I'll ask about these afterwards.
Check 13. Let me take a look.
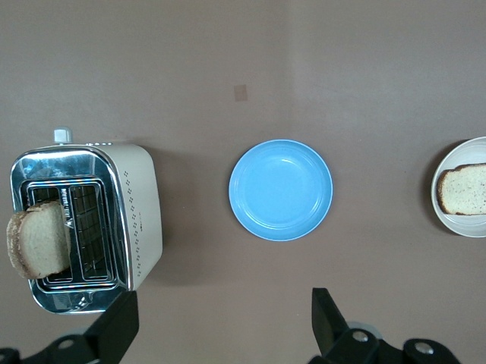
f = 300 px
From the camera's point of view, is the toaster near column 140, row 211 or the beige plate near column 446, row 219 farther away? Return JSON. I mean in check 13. {"answer": "beige plate"}
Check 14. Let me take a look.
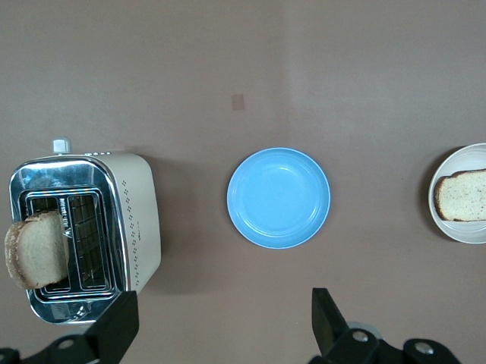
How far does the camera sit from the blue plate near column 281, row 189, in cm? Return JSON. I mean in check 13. {"answer_cm": 58.1}
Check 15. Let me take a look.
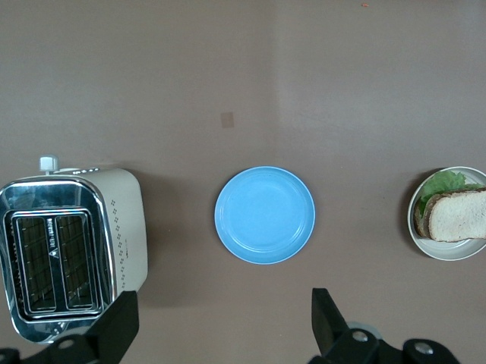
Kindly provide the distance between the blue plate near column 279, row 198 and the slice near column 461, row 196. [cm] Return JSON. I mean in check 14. {"answer_cm": 35.5}
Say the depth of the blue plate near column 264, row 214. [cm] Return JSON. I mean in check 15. {"answer_cm": 59.8}
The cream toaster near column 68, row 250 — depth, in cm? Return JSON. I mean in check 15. {"answer_cm": 42.4}
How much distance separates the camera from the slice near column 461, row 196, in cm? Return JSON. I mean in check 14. {"answer_cm": 56.9}
